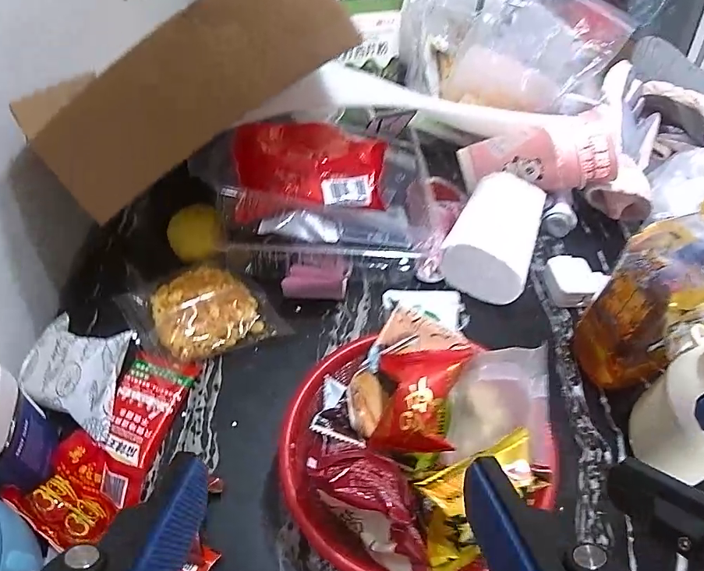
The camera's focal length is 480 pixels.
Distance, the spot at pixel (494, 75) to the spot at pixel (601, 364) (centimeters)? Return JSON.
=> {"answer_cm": 36.0}
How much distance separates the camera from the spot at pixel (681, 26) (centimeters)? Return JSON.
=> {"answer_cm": 140.2}
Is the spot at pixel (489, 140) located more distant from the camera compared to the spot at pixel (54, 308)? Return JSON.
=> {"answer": true}
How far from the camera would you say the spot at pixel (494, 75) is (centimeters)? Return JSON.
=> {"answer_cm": 52.6}
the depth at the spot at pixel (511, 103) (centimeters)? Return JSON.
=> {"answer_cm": 53.2}
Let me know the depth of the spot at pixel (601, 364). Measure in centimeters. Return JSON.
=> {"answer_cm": 36.6}
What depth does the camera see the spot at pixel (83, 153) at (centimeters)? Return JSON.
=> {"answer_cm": 28.8}
